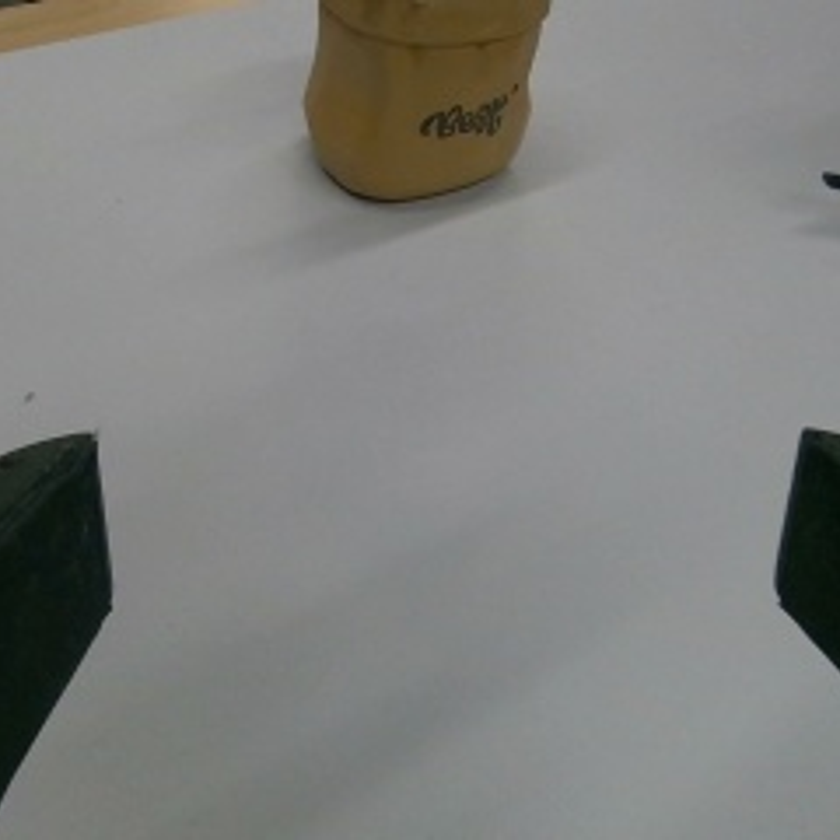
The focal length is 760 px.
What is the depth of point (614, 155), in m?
0.312
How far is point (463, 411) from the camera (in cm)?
22.3
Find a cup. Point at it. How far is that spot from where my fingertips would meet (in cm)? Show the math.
Where the fingertips would meet: pixel (429, 469), depth ≈ 11.4 cm
Cup: pixel (425, 106), depth ≈ 25.3 cm
Forward = object depth - fingertip depth = 25.3 - 11.4 = 13.9 cm
Right of the fingertips ≈ 1.0 cm
Down from the fingertips ≈ -11.2 cm
Distance = √(forward² + right² + down²) = √(13.9² + 1.0² + (-11.2)²) = 17.9 cm
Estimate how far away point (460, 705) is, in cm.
16.9
